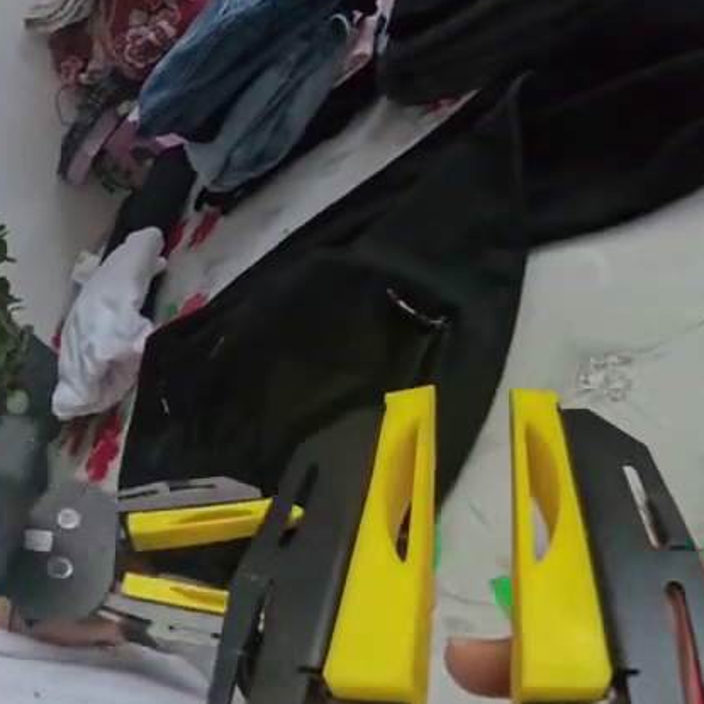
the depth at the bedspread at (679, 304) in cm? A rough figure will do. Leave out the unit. 27
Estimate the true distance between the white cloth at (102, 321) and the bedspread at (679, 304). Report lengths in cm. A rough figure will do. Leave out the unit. 82
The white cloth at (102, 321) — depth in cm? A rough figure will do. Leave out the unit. 77
